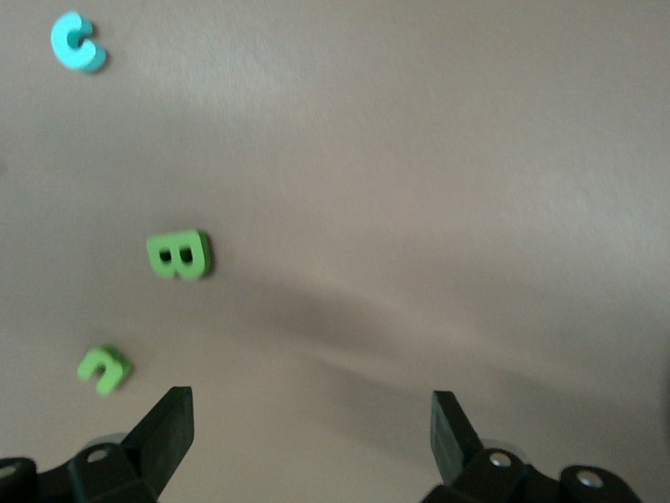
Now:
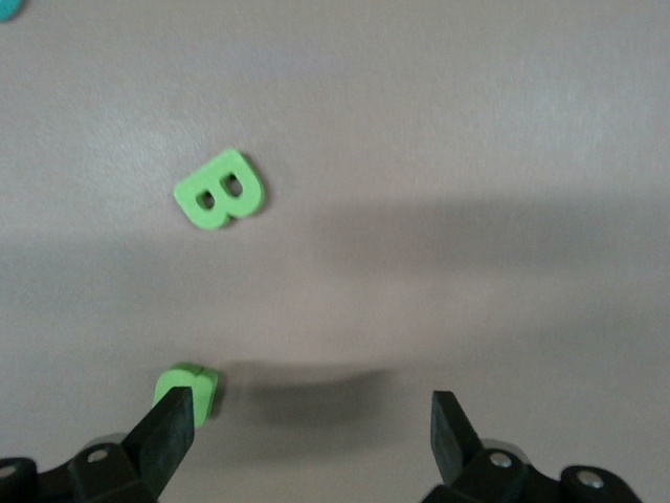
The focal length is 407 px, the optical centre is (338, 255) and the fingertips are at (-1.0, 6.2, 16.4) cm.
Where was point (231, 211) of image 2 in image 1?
[181, 271]
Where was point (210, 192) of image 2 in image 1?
[170, 251]
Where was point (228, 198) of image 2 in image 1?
[180, 262]
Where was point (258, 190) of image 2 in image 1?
[201, 265]
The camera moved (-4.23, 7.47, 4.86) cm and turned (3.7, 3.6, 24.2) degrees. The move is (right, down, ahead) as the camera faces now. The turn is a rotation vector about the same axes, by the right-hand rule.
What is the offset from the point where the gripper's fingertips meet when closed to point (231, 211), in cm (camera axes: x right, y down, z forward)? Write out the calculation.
In image 1: (181, 271)
Lens distortion: small
Without the rotation = (181, 271) rotated by (-3.7, -3.6, -24.2) degrees = (177, 368)
Disparity in y = 368 - 211 = 157 px
Pixels from centre = 368 - 255 = 113 px
Depth = (focal length * move down - pixels from centre * move ahead) / disparity = (407 * 7.47 - 113 * 4.86) / 157 = (3040.29 - 549.18) / 157 = 2491.11 / 157 = 15.9 cm
Right of the camera = (x - centre x) * depth / focal length = (231 - 338) * 15.9 / 407 = -4.2 cm
Down from the camera = (y - centre y) * depth / focal length = (211 - 255) * 15.9 / 407 = -1.7 cm
Offset = (right, down, depth) - fingertips = (-4.2, -1.7, 15.9) - (-1.0, 6.2, 16.4) = (-3.2, -7.9, -0.5) cm
Between the fingers? no
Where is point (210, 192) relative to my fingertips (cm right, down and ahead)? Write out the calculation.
In image 1: (170, 251)
Lens distortion: small
Without the rotation = (170, 251) rotated by (-3.7, -3.6, -24.2) degrees = (158, 354)
Disparity in y = 354 - 192 = 162 px
Pixels from centre = 354 - 255 = 99 px
Depth = (focal length * move down - pixels from centre * move ahead) / disparity = (407 * 7.47 - 99 * 4.86) / 162 = (3040.29 - 481.14) / 162 = 2559.15 / 162 = 15.8 cm
Right of the camera = (x - centre x) * depth / focal length = (210 - 338) * 15.8 / 407 = -5.0 cm
Down from the camera = (y - centre y) * depth / focal length = (192 - 255) * 15.8 / 407 = -2.4 cm
Offset = (right, down, depth) - fingertips = (-5.0, -2.4, 15.8) - (-1.0, 6.2, 16.4) = (-4.0, -8.6, -0.6) cm
Between the fingers? no
